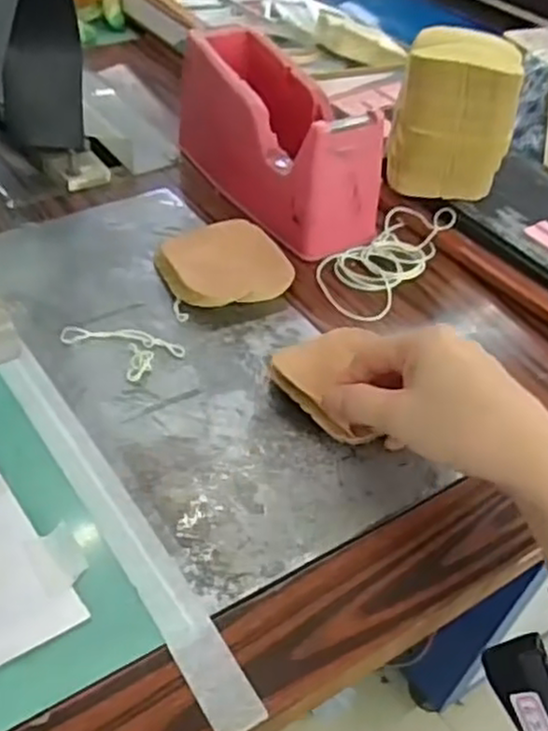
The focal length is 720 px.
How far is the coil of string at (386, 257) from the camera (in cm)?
53.5
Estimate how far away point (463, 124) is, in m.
0.511
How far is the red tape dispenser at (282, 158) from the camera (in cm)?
55.9
